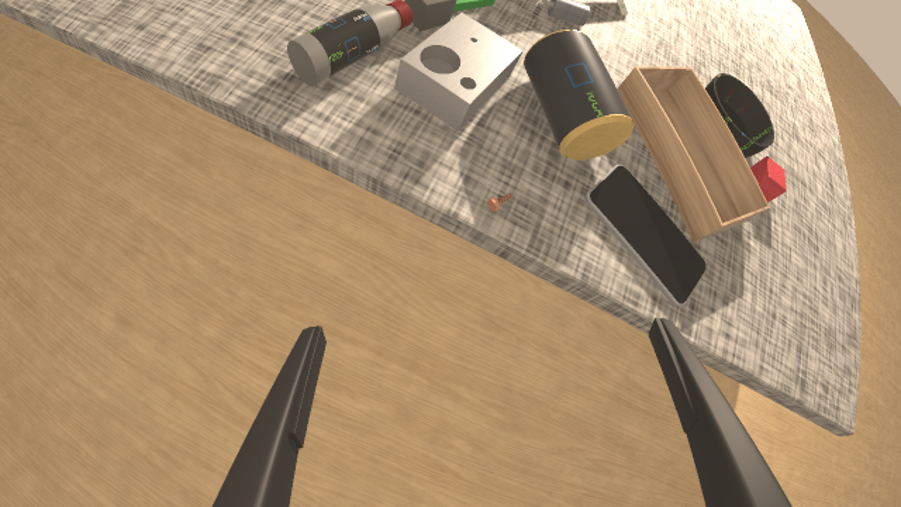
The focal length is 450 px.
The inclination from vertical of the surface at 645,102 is 0°.
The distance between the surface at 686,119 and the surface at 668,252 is 205 millimetres.
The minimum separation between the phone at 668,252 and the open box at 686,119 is 11 millimetres.
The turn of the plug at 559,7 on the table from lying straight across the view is 4°.
